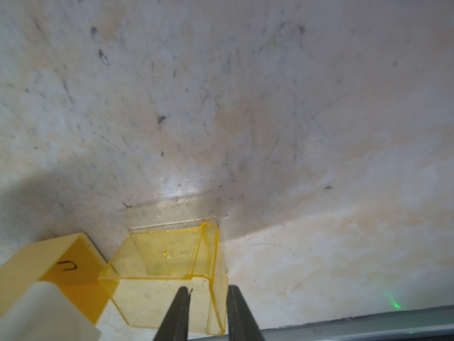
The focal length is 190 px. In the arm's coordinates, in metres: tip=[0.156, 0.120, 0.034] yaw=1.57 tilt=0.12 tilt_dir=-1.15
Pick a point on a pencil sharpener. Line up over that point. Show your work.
Pencil sharpener: at (28, 281)
Going straight down, the gripper lands at: (211, 286)
Offset right in the picture ≈ -0.090 m
Offset up in the picture ≈ 0.002 m
Picture right, in the arm's axes = (cos(yaw), sin(yaw)) = (cos(1.57), sin(1.57)) = (0.001, 1.000)
Picture up, in the arm's axes = (-sin(yaw), cos(yaw)) = (-1.000, 0.001)
Move = offset right × picture right + offset up × picture up = -0.090 × (0.001, 1.000) + 0.002 × (-1.000, 0.001) = (-0.002, -0.090) m
Goal = tip + move = (0.156, 0.120) + (-0.002, -0.090) = (0.154, 0.030) m
Distance to move = √((-0.002)² + (-0.090)²) = 0.090 m
Lined up before moving (within 0.02 m)? 0.090 ≥ 0.02, so no
